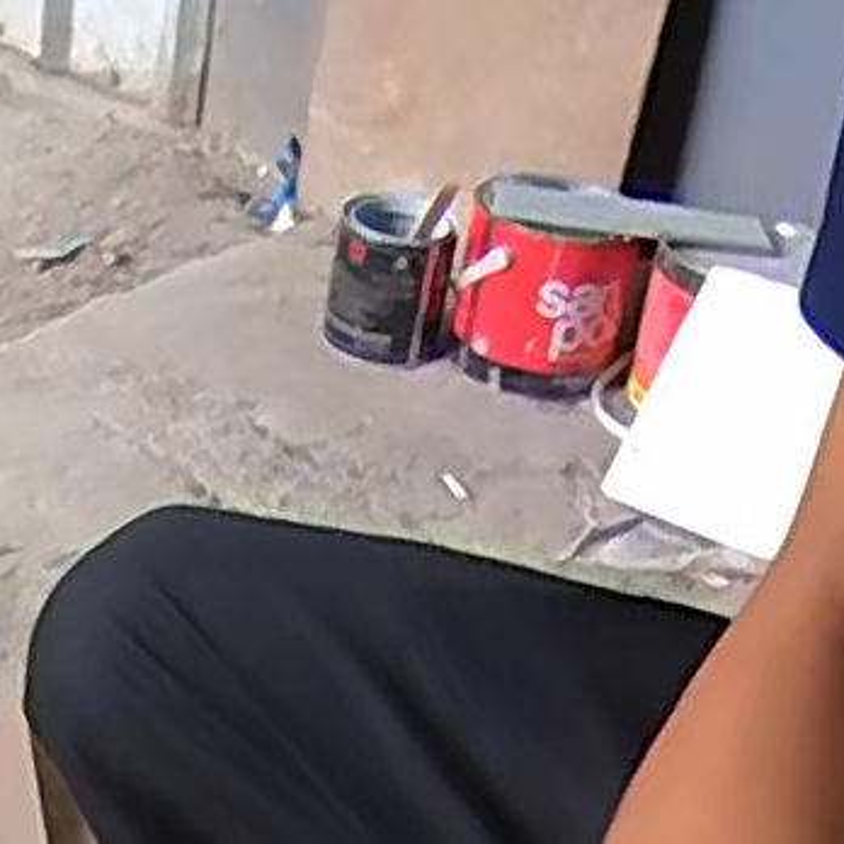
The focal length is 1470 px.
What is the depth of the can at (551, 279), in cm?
134.8
